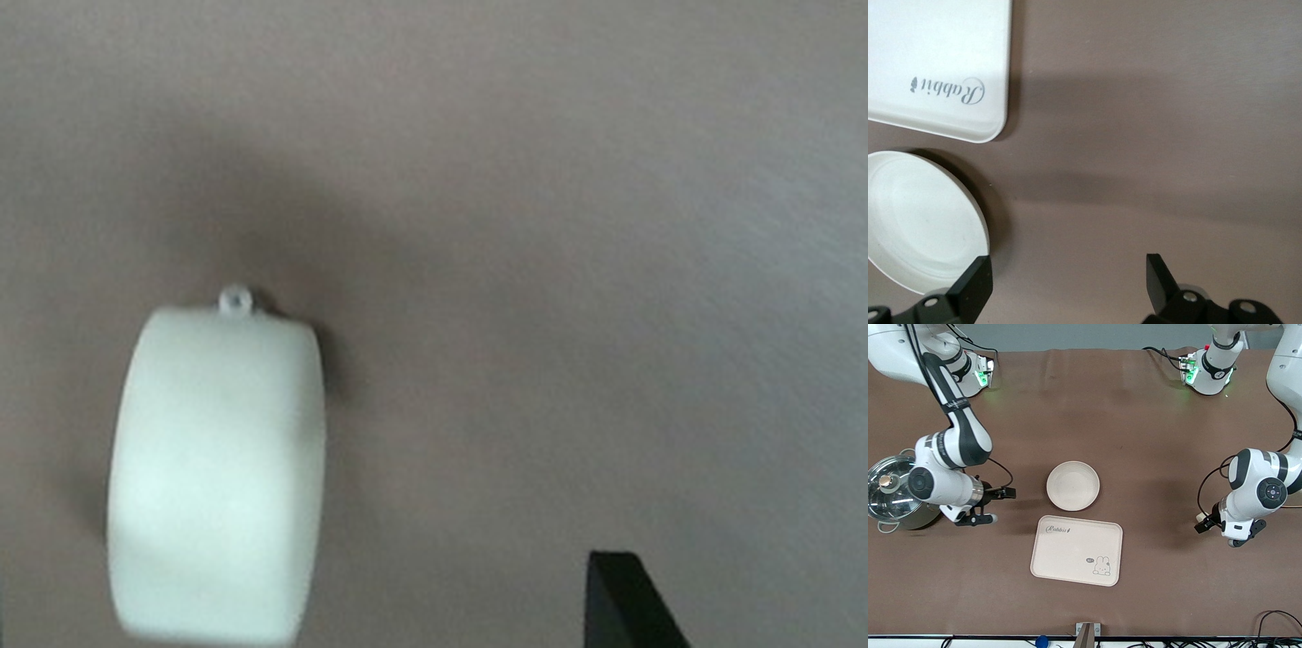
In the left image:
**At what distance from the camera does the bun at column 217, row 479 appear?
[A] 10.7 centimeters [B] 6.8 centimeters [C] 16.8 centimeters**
[C]

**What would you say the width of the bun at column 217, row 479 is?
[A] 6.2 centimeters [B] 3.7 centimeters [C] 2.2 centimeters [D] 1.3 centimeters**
[B]

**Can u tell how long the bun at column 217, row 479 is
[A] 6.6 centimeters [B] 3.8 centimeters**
[A]

